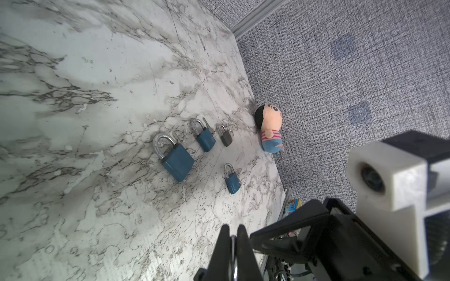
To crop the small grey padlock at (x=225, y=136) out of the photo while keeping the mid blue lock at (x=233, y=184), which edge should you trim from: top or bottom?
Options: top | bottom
top
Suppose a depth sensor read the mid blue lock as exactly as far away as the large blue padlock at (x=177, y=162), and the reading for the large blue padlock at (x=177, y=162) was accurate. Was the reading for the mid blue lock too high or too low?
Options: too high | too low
too low
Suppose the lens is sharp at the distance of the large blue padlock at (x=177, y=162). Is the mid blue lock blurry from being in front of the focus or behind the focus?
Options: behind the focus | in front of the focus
behind the focus
